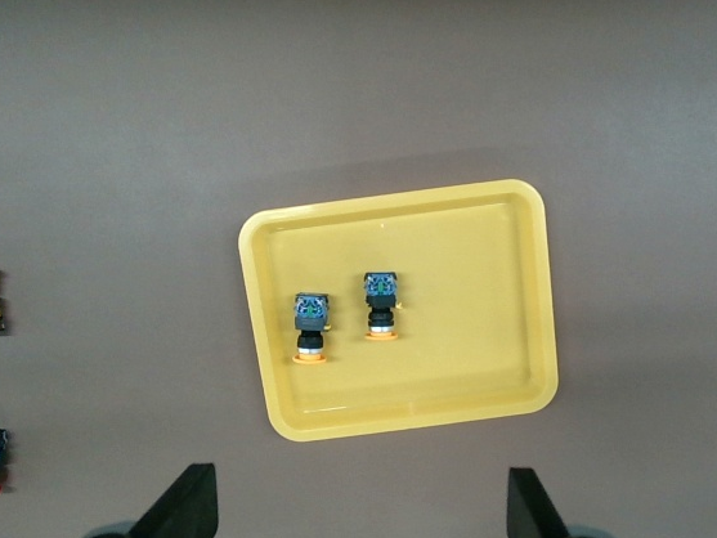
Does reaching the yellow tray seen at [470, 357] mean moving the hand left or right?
right
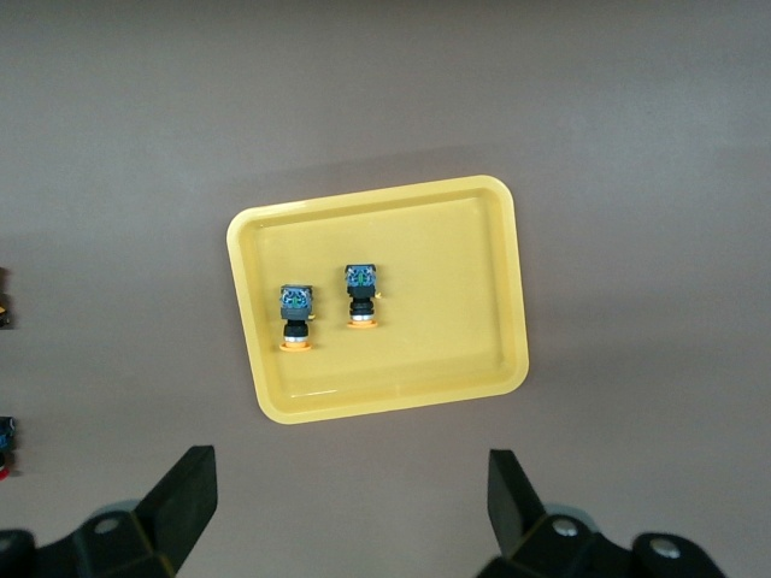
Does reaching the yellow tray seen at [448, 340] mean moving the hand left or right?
right
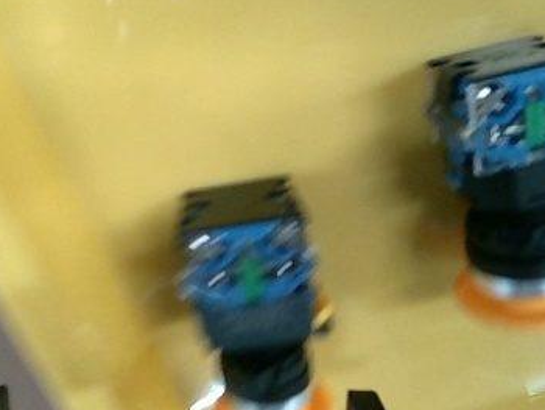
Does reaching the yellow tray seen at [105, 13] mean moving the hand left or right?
left
